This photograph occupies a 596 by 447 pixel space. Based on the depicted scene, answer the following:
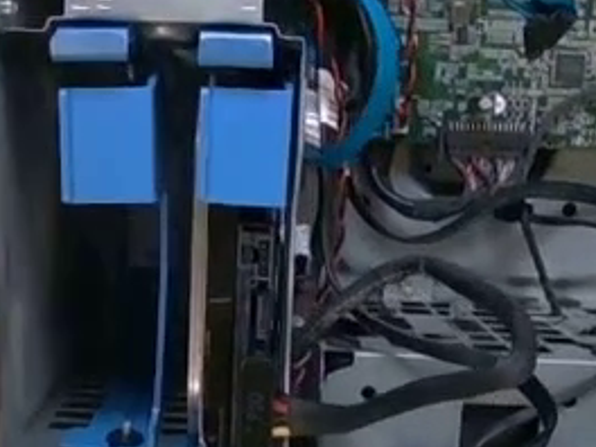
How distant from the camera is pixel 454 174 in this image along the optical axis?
345 mm

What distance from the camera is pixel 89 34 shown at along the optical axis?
0.20 meters

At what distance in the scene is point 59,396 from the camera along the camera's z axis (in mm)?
281

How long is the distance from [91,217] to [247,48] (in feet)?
0.49

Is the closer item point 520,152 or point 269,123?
point 269,123

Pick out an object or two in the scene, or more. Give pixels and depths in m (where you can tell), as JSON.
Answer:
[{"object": "disk", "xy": [240, 337], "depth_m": 0.212}, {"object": "blue cable", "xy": [380, 44]}]

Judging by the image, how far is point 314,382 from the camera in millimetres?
267

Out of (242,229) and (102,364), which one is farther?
(102,364)

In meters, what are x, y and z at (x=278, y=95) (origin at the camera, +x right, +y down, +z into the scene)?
(-0.005, -0.028, 0.203)

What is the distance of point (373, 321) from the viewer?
284 millimetres

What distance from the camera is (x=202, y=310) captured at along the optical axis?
0.21m

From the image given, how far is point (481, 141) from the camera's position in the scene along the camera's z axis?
0.34 m

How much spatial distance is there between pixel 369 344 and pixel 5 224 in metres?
0.12

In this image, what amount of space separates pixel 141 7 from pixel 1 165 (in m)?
0.05

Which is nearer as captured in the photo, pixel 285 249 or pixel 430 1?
pixel 285 249

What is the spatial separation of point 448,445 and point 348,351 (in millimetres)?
42

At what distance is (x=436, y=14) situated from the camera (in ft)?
1.11

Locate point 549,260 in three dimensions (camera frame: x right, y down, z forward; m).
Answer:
(0.099, 0.015, 0.364)
